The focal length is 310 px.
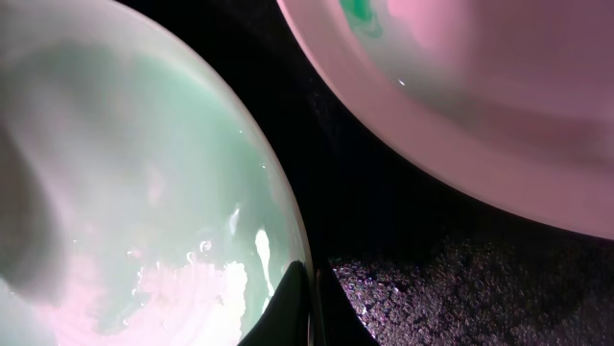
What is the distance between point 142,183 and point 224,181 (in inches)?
1.47

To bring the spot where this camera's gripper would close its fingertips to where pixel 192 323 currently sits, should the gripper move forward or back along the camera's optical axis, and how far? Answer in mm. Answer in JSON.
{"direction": "forward", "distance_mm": 33}

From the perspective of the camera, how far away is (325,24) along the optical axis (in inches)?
3.57

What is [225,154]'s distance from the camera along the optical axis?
4.35 inches

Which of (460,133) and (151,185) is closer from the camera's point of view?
(460,133)

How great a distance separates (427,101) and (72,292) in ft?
0.548

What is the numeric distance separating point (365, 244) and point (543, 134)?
0.063 meters

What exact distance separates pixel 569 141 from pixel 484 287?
53mm

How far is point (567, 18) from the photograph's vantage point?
0.081 metres

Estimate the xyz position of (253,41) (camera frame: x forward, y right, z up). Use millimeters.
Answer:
(106, -17, 44)

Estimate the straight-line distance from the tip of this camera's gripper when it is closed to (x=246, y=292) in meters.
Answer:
0.033

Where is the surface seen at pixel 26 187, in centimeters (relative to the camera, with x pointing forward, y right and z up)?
(13.4, -12.1, -0.7)

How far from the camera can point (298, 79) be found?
10.5 centimetres

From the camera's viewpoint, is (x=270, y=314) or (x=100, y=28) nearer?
(x=270, y=314)

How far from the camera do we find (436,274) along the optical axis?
0.355ft

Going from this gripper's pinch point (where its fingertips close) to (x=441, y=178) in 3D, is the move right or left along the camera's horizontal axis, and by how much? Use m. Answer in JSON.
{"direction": "right", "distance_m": 0.038}

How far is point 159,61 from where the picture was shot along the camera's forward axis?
112mm

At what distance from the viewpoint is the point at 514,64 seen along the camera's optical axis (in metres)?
0.086

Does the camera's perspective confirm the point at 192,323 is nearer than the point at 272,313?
No

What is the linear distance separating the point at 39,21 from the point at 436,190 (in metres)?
0.157

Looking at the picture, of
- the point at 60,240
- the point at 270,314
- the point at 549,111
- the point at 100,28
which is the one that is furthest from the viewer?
the point at 60,240

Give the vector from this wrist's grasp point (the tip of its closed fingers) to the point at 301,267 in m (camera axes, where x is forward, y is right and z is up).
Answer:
(-0.009, -0.001, 0.008)

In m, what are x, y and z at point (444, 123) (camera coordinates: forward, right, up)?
(0.090, 0.041, 0.014)

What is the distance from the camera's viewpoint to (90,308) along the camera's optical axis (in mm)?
138

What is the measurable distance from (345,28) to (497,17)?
0.041 meters

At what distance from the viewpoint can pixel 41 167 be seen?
0.431 ft

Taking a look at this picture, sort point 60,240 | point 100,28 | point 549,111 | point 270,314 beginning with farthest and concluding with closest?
point 60,240 > point 100,28 > point 549,111 > point 270,314
